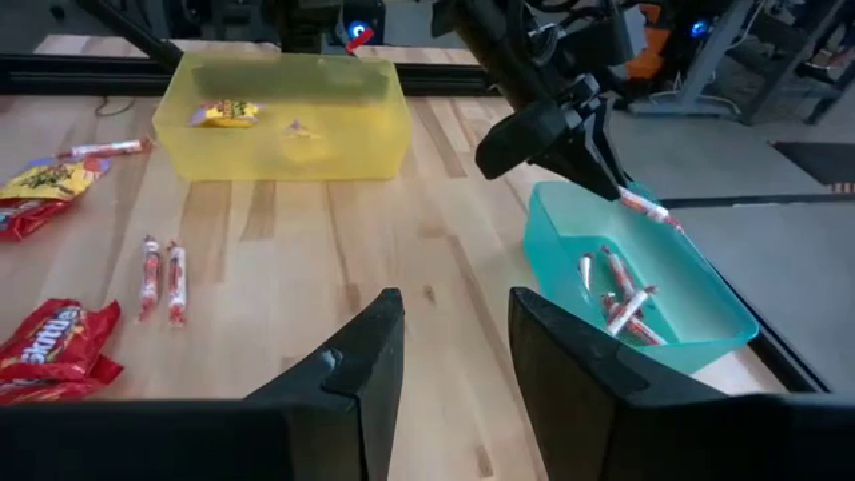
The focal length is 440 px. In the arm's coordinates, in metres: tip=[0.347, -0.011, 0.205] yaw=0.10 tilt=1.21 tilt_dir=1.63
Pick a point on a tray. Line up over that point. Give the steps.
Tray: at (695, 314)
Where the gripper would land: below the image
Offset right in the image ≈ 0.246 m
Offset up in the image ≈ 0.170 m
Image right, in the arm's axes = (cos(yaw), sin(yaw)) = (cos(0.10), sin(0.10)) = (0.995, 0.100)
Image up, in the arm's axes = (-sin(yaw), cos(yaw)) = (-0.100, 0.995)
Move = offset right * image right + offset up * image up = 0.246 * (0.995, 0.100) + 0.170 * (-0.100, 0.995) = (0.228, 0.194) m
Target = tip + move = (0.347, -0.011) + (0.228, 0.194) = (0.575, 0.183) m
Distance to move = sqrt(0.228^2 + 0.194^2) = 0.299 m
Lined up already (within 0.02 m)? 0.299 >= 0.02, so no
